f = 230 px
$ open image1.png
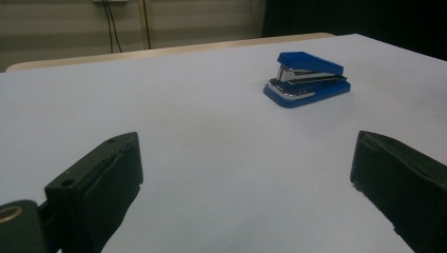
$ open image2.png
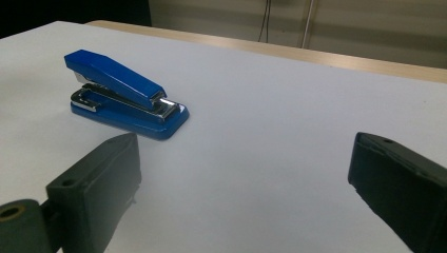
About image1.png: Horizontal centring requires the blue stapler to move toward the left.
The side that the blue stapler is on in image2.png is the left.
